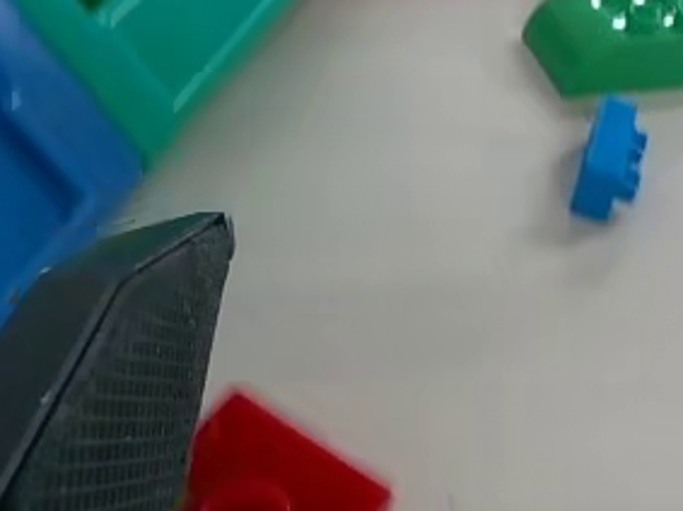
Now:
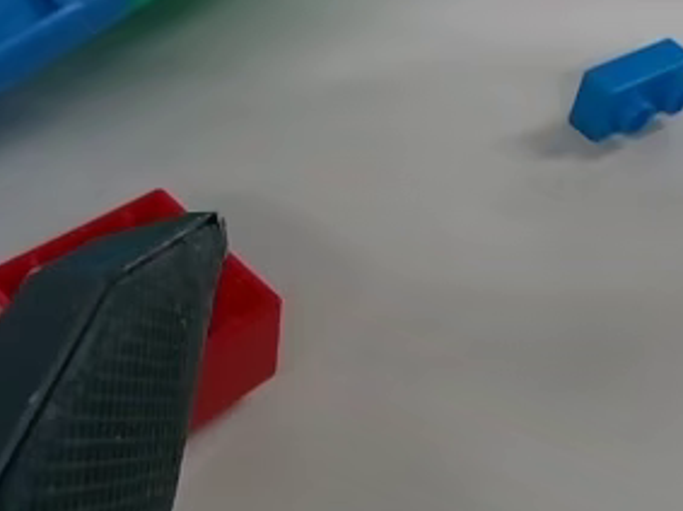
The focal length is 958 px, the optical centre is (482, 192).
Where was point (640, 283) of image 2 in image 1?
[679, 369]
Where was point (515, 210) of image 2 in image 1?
[546, 314]
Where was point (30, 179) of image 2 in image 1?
hidden
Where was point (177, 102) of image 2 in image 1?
hidden
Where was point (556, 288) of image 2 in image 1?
[607, 391]
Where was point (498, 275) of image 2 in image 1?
[551, 389]
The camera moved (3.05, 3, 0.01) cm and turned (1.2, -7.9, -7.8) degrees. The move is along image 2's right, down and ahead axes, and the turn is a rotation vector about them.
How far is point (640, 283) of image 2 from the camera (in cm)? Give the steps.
Match in image 1: (679, 369)
Lens distortion: small
Corrected for the turn = (679, 369) rotated by (-1.2, 7.9, 7.8) degrees = (794, 432)
Shift in x = 794 - 640 = 154 px
Pixels from centre = 794 - 482 = 312 px
Depth = (focal length * move right - pixels from centre * move ahead) / shift = (958 * 3.05 - 312 * 0.01) / 154 = (2921.9 - 3.12) / 154 = 2918.78 / 154 = 19.0 cm
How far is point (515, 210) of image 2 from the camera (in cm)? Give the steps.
Match in image 1: (546, 314)
Lens distortion: small
Corrected for the turn = (546, 314) rotated by (-1.2, 7.9, 7.8) degrees = (662, 354)
Shift in x = 662 - 515 = 147 px
Pixels from centre = 662 - 482 = 180 px
Depth = (focal length * move right - pixels from centre * move ahead) / shift = (958 * 3.05 - 180 * 0.01) / 147 = (2921.9 - 1.8) / 147 = 2920.1 / 147 = 19.9 cm
